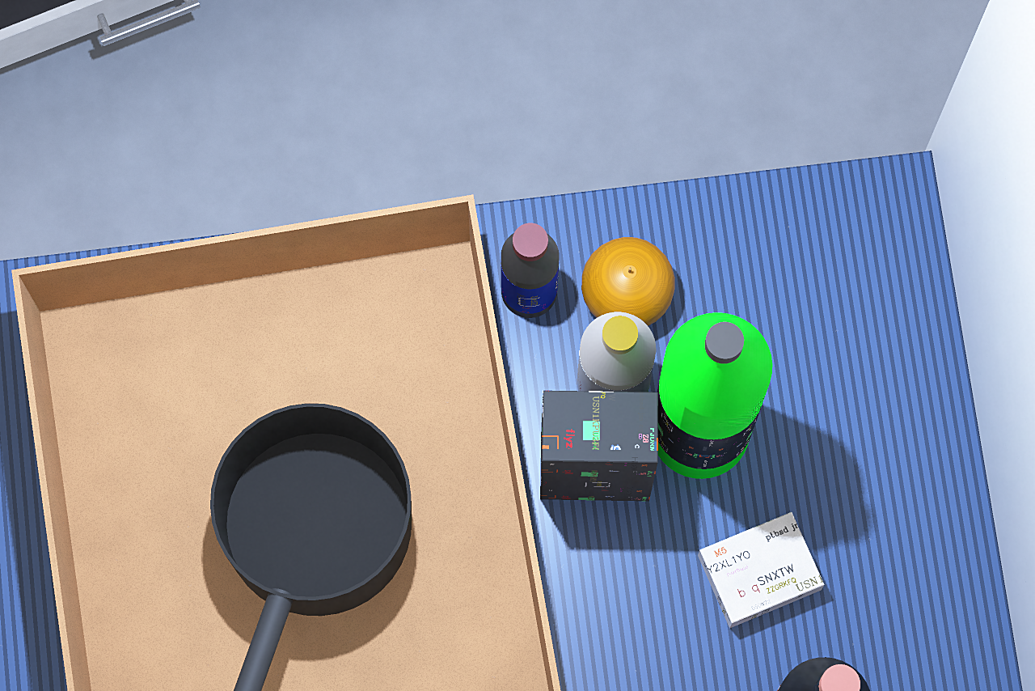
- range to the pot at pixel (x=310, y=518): 256 cm.
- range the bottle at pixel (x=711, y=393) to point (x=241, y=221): 115 cm.
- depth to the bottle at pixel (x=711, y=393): 234 cm.
